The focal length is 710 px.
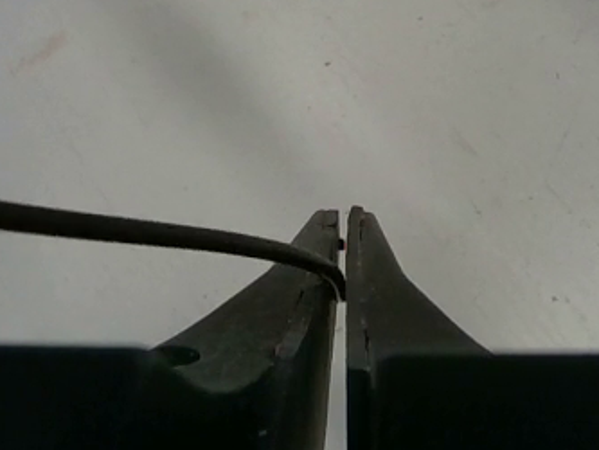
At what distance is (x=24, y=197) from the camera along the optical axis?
281mm

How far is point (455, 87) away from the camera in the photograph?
25.5 centimetres

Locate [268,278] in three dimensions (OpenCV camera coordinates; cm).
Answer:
(-0.4, 0.8, 10.6)

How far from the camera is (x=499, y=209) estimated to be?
0.238 meters

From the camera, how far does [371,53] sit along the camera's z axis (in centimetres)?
26.7

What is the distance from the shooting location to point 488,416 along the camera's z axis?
32mm

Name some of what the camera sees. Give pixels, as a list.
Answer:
- thin dark cord (31, 222)

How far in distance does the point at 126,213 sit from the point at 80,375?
0.788 ft

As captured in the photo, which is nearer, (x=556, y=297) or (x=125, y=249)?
(x=556, y=297)

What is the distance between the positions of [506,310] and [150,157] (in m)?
0.143

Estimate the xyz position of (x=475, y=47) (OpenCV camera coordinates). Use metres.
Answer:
(0.067, -0.067, 0.258)

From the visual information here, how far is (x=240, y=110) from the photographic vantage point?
27.2cm

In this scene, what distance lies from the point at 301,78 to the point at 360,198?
0.056 meters

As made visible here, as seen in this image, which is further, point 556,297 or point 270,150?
point 270,150

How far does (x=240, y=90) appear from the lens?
0.900 ft

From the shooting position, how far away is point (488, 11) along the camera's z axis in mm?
261

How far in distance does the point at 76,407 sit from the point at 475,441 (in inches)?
0.71
